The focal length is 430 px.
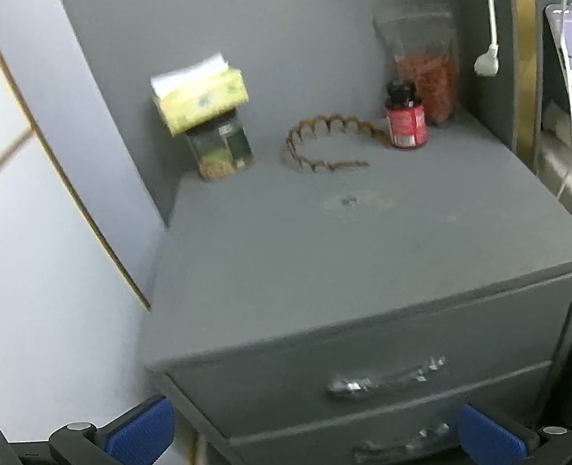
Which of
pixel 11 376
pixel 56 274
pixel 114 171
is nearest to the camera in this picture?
pixel 11 376

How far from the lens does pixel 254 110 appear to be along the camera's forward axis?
80.7 cm

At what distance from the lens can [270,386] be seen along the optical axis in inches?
21.16

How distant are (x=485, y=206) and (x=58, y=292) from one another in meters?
0.565

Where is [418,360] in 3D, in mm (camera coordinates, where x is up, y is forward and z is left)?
(-161, 528, -169)

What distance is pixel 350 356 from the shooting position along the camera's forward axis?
20.00 inches

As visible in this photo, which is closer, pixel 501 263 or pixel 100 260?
pixel 501 263

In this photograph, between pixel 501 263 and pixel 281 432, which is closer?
pixel 501 263

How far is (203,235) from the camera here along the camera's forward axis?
0.667m

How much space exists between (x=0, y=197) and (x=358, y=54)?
0.631 metres

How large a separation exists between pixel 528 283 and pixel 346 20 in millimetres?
545

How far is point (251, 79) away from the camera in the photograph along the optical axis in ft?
2.541

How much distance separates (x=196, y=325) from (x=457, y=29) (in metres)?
0.657

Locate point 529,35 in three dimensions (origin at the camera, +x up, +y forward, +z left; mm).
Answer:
(288, 496, -327)

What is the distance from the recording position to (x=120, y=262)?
676 millimetres

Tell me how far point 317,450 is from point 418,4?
31.60 inches

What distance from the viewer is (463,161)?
640mm

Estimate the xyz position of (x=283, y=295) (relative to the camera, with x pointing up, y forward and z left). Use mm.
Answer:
(-74, 517, 3)

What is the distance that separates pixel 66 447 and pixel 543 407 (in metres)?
0.810

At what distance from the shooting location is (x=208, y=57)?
2.438 feet

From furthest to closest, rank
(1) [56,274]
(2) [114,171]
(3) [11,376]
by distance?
(2) [114,171], (1) [56,274], (3) [11,376]

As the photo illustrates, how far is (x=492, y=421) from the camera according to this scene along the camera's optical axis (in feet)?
0.321

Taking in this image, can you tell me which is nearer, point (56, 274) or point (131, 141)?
point (56, 274)
